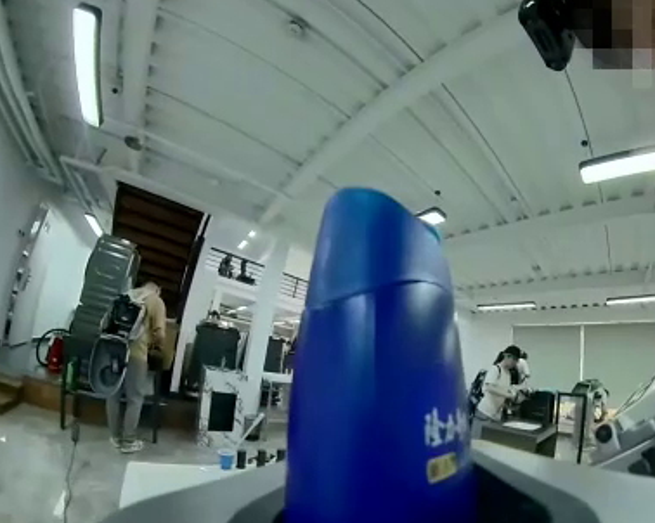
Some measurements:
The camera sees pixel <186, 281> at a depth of 170.6 in.
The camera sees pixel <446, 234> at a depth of 129.0 in.
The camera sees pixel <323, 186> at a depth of 119.9 in.
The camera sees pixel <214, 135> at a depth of 102.5 in.
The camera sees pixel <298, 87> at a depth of 75.2 in.
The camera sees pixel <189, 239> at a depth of 160.9 in.
